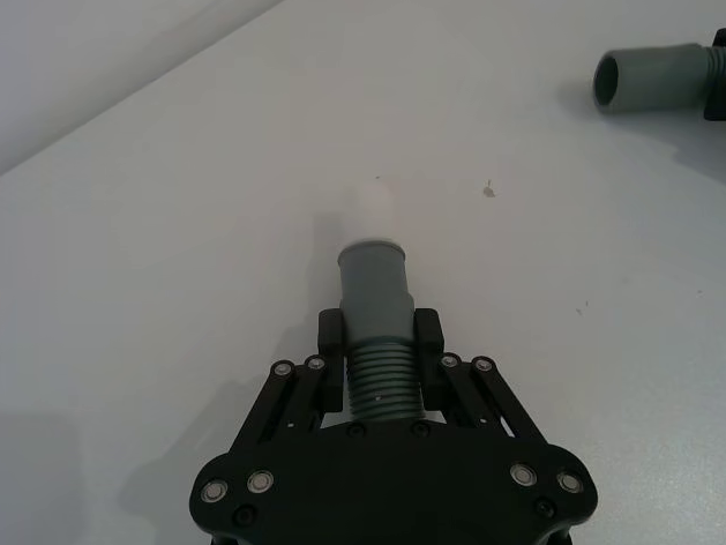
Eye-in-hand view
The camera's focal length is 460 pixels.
Please identify which of the spot at (389, 53) and the spot at (478, 342) is nearest the camera.
1) the spot at (389, 53) 2) the spot at (478, 342)
2
depth check: the spot at (159, 280) vs the spot at (667, 494), which is farther
1) the spot at (667, 494) 2) the spot at (159, 280)
2
What is the distance between the camera and the pipe seen at (374, 295)?
1) 6.5 inches 2) 3.1 inches 3) 13.5 inches 4) 1.5 inches
1
Along the viewing direction, how far away is the spot at (562, 54)?
1) 11.1 inches 2) 3.7 inches 3) 6.4 inches
1
camera to the spot at (607, 206) distance pls
1) 9.0 inches 2) 16.1 inches
1
